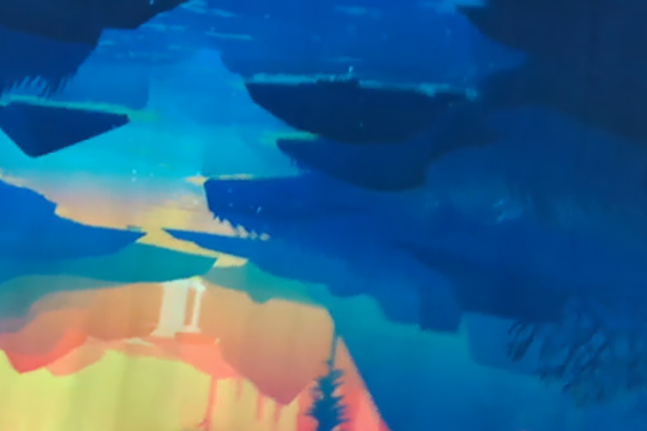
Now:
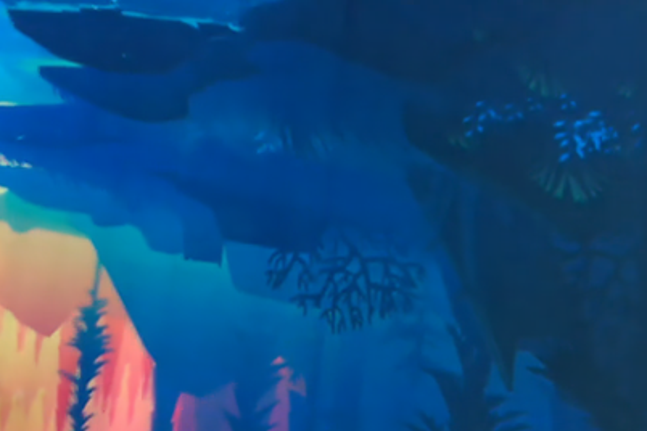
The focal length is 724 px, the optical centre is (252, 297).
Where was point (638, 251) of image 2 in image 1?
out of view
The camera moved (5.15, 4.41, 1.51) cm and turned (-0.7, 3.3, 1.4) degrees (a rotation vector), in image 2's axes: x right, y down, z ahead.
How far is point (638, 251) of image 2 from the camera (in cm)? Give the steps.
In image 1: out of view, so can't triangulate
Estimated depth ≈ 37.2 cm
